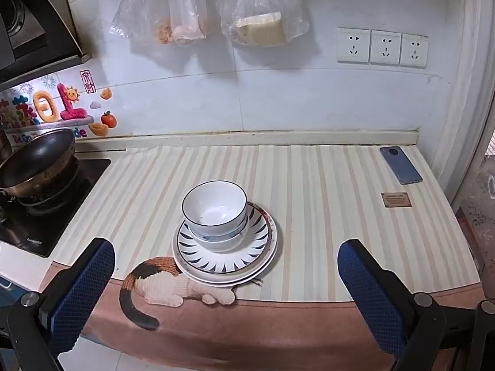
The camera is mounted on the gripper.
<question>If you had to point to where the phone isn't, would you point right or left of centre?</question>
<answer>left</answer>
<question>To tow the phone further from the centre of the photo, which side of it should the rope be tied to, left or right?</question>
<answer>right</answer>
